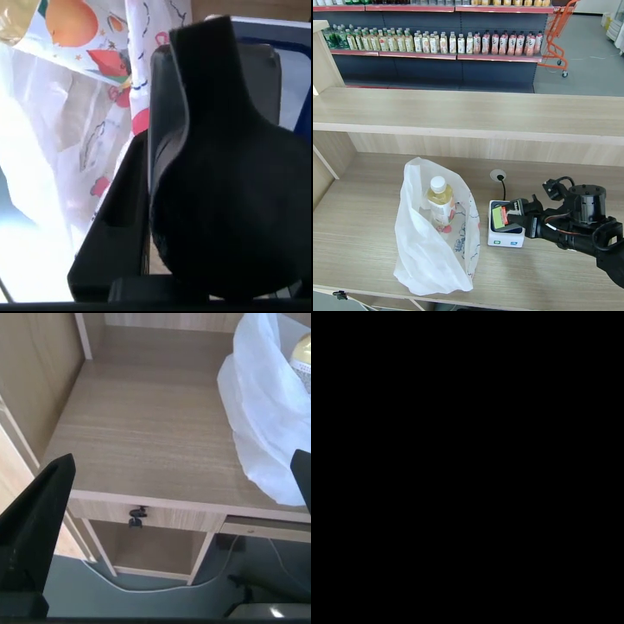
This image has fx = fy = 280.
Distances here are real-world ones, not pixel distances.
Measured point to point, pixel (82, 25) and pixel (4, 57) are 9.4 cm apart.
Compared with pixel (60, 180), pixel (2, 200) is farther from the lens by 179.9 cm.
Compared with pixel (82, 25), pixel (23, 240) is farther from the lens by 160.0 cm.
